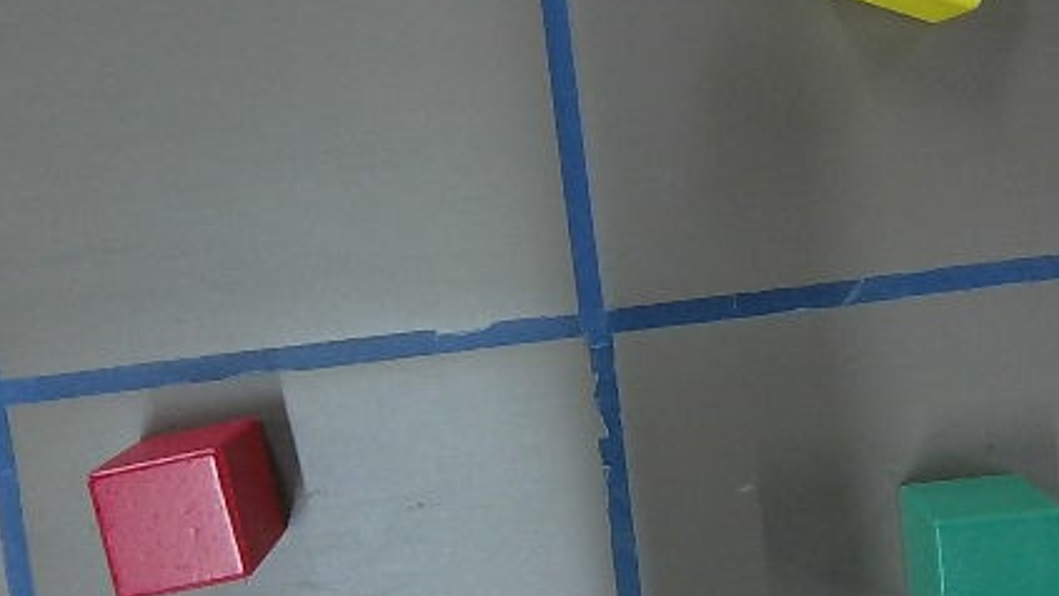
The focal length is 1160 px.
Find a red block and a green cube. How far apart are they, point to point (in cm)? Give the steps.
Red block: pixel (191, 517), depth ≈ 40.7 cm
Green cube: pixel (982, 537), depth ≈ 41.6 cm
Difference in the image plane ≈ 28.0 cm
Depth difference = 41.6 - 40.7 = 0.9 cm
Straight-line distance = √(difference in the image plane² + depth difference²) = √(28.0² + 0.9²) = 28.0 cm
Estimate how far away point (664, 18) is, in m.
0.447
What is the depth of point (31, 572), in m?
0.459
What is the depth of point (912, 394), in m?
0.461
